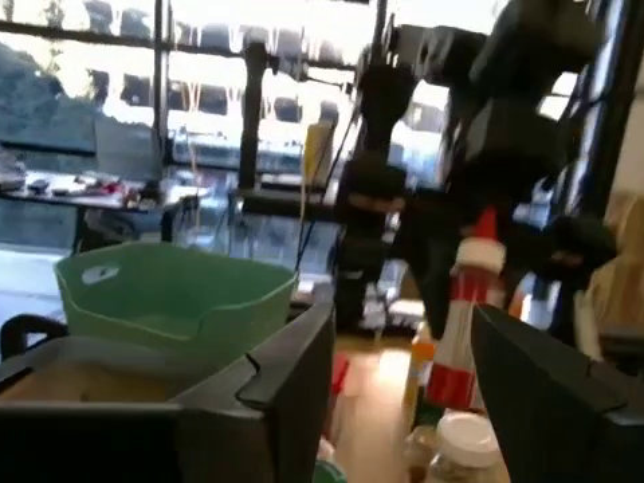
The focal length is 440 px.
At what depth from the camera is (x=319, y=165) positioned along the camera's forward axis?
1.46 meters

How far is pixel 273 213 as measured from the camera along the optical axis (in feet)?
3.93

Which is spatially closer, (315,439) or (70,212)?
(315,439)

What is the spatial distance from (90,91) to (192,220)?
66.74 inches

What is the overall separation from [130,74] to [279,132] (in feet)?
4.47

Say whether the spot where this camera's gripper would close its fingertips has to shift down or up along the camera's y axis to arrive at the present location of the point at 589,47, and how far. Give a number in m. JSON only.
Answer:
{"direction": "up", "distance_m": 0.135}

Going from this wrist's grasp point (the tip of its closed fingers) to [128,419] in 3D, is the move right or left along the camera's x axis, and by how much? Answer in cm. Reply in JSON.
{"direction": "left", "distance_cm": 3.6}

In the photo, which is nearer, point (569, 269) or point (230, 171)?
point (569, 269)

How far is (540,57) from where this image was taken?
25.2cm

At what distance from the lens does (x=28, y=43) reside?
10.982 feet

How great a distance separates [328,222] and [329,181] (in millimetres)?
225

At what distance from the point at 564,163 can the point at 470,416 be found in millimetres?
201

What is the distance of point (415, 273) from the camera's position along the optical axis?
0.29 meters

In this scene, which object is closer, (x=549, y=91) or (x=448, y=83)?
(x=549, y=91)

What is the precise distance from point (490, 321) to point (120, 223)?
3.10 m

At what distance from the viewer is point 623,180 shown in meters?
2.98

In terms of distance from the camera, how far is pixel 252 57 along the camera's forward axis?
3.902 ft

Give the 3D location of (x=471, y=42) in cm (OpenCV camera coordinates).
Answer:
(11.5, -15.3, 32.3)

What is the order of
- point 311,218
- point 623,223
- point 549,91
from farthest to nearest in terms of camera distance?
point 623,223, point 311,218, point 549,91

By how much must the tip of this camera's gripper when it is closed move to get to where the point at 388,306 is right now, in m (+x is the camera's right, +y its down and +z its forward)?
(0.101, 0.098, 0.671)

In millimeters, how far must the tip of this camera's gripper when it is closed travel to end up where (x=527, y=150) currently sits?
171

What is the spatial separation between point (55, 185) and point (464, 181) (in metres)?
2.29

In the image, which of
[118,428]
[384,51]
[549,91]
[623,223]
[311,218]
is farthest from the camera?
[623,223]

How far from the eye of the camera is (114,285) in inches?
25.39

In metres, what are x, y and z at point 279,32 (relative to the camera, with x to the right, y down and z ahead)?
(-0.300, -1.516, 3.199)

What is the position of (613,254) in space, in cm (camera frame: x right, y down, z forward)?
(19.2, 0.8, 26.8)

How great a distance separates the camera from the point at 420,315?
2.495ft
